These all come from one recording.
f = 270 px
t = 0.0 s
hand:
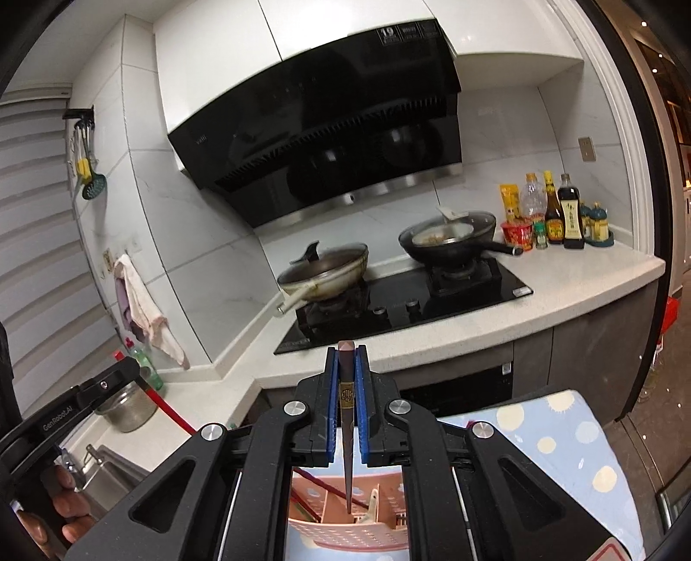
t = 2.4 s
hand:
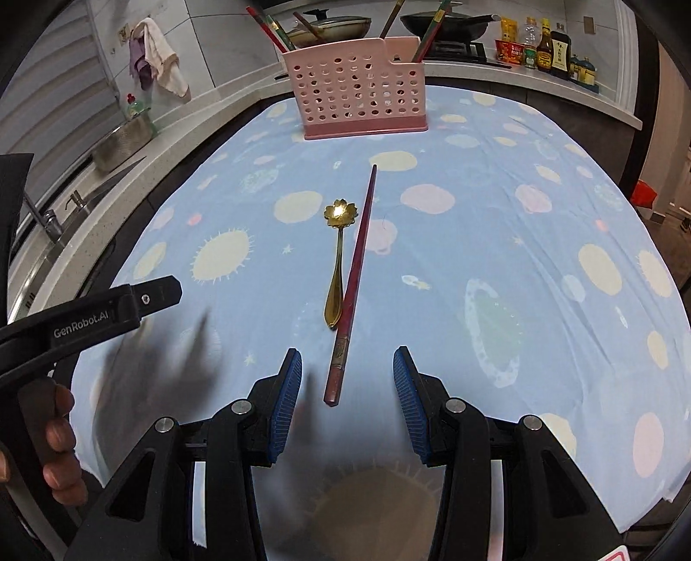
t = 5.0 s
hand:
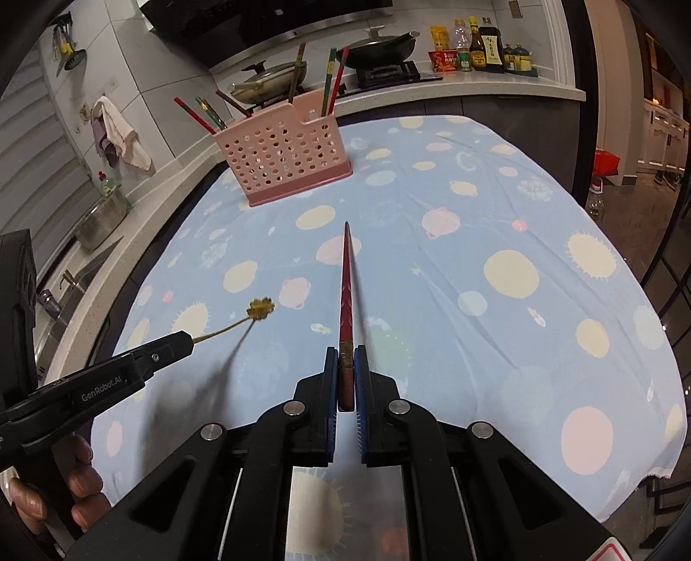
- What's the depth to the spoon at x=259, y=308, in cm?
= 25
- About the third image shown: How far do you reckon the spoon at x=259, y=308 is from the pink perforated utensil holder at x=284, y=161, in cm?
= 24
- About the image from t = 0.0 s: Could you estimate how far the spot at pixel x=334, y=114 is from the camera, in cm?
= 63
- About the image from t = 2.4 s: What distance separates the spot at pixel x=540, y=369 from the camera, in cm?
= 12
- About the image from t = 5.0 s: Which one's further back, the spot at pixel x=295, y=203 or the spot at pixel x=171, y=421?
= spot at pixel x=295, y=203
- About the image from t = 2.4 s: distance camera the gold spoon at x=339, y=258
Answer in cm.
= 20
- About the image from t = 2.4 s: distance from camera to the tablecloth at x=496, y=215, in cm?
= 20
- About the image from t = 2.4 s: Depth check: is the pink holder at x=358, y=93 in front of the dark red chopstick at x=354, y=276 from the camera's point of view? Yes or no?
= No.
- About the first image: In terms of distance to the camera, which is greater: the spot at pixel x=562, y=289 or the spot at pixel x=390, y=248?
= spot at pixel x=390, y=248
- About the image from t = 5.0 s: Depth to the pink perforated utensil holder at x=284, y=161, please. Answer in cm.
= 37
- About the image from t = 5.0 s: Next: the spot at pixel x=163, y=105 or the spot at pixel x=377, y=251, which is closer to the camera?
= spot at pixel x=377, y=251
